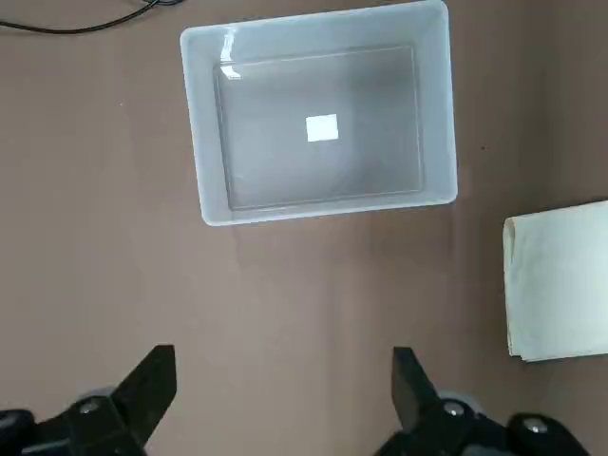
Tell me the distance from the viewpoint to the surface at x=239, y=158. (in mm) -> Around 562 millimeters.
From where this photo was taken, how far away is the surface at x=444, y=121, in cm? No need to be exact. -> About 46 centimeters from the camera.
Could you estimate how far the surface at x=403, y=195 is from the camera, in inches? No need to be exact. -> It's roughly 22 inches from the lens.
